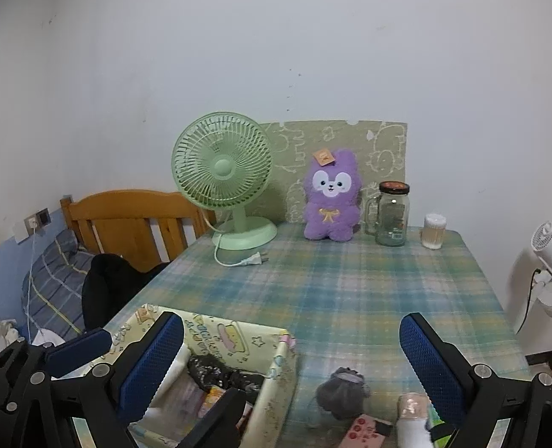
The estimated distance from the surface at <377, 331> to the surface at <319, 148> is 47 cm.
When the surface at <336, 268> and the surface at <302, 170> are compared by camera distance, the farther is the surface at <302, 170>.
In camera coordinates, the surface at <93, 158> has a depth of 89 cm.
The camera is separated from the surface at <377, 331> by 34 cm.
